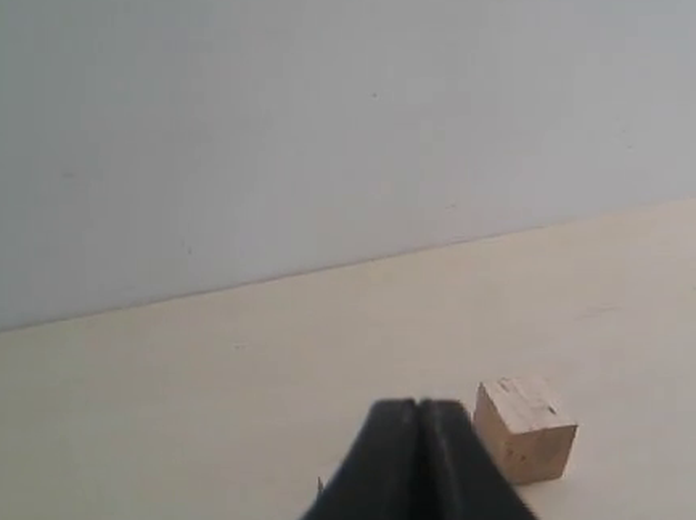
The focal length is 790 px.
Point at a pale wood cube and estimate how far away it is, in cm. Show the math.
Position in the image: (521, 424)
Endpoints: (493, 380), (557, 477)
Apparent size = sqrt((557 - 493)^2 + (477 - 380)^2) = 116 px
True size: about 7.8 cm
Depth = focal length * true size / apparent size = 790 * 7.8 / 116 = 53.1 cm
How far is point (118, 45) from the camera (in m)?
0.526
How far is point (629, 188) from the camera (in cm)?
86.0
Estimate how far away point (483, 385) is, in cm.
52.9
